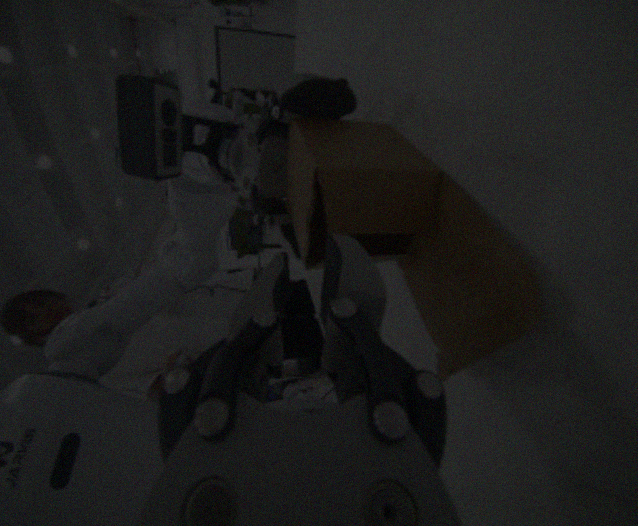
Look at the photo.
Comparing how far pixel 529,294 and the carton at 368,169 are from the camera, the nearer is pixel 529,294.
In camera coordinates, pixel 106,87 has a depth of 4137 mm.
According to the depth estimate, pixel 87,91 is 3773 mm from the camera.
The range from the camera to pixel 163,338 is 775 mm.
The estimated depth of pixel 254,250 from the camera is 1186 mm.
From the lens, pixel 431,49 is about 139 mm away.
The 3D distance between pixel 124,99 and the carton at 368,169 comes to 154 mm.
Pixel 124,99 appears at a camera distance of 137 mm.
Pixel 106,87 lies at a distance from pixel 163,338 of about 5830 mm.
